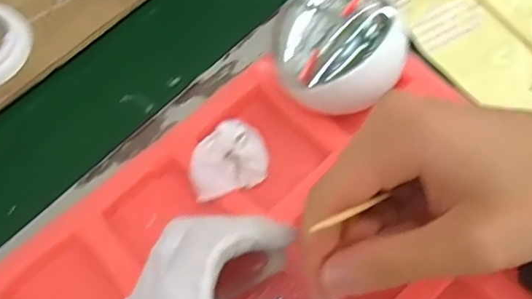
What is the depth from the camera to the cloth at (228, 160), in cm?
32.6
